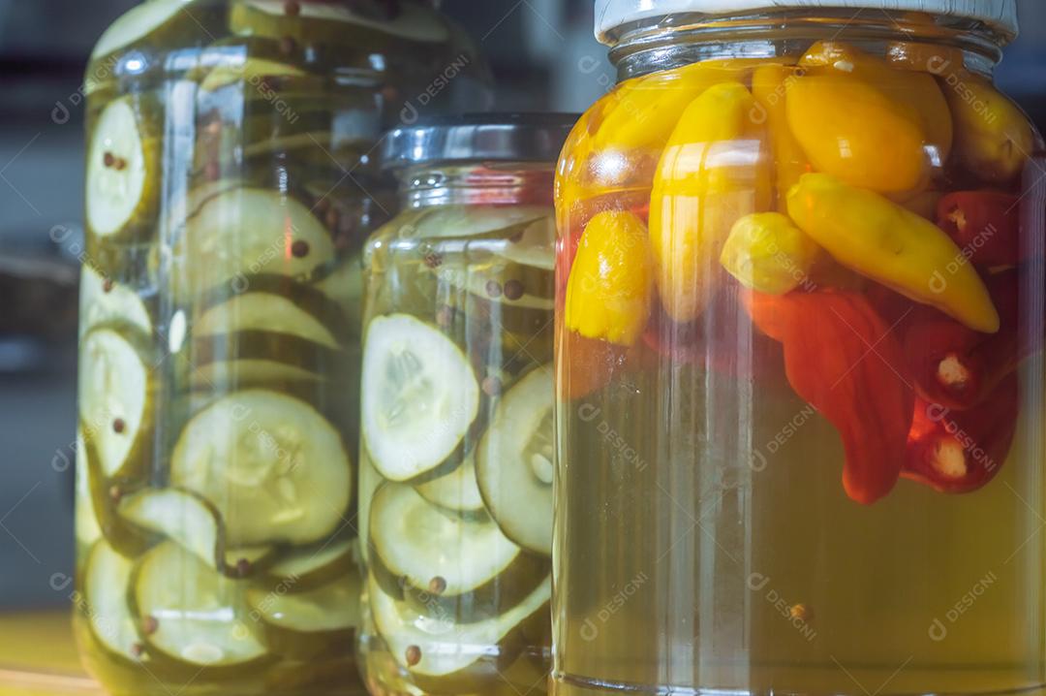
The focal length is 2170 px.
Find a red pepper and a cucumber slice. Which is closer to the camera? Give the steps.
Red pepper: at (846, 378), depth ≈ 50.6 cm
Cucumber slice: at (520, 461), depth ≈ 59.1 cm
Depths: 50.6 < 59.1
Closer: red pepper
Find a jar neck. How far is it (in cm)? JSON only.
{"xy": [793, 36], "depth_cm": 53.1}
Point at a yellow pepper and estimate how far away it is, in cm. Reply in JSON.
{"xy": [704, 194], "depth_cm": 51.6}
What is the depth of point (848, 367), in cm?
50.5
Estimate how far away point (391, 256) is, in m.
0.612
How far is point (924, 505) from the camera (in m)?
0.513
